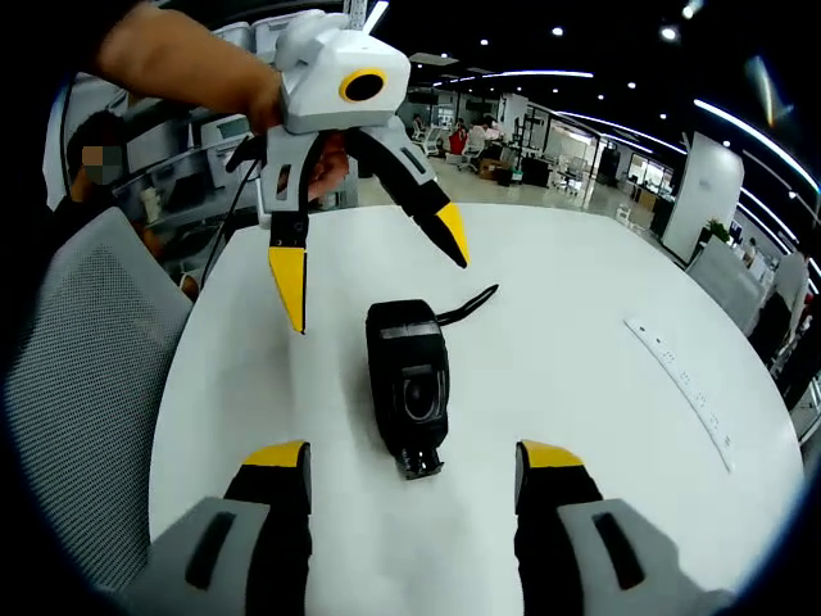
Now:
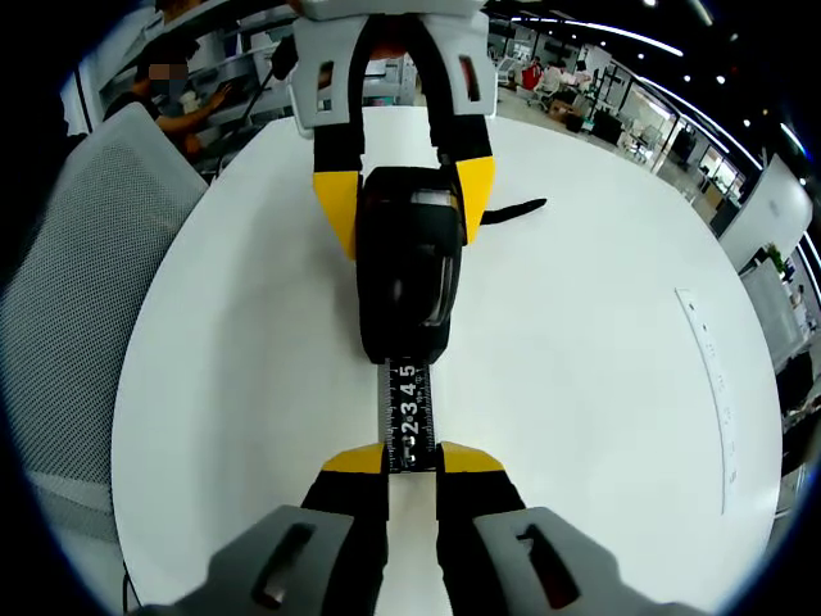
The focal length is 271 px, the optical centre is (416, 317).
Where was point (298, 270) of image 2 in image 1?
[307, 386]
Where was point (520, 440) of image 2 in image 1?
hidden
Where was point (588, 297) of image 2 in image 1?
[548, 356]
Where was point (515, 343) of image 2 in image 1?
[498, 411]
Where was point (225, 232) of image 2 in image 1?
[224, 353]
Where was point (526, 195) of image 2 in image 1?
[479, 280]
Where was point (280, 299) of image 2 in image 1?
[299, 414]
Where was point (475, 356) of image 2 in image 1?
[470, 429]
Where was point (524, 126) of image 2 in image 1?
[463, 206]
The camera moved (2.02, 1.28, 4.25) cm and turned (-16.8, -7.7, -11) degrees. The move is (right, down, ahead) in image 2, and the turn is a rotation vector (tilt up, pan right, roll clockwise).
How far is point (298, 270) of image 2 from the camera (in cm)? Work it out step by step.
Match in image 1: (307, 386)
Lens distortion: too large to triangulate
Depth by eye ≈ 18.0 cm
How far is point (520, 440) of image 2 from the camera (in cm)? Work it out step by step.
Match in image 1: hidden, so can't triangulate
Depth by eye ≈ 13.2 cm
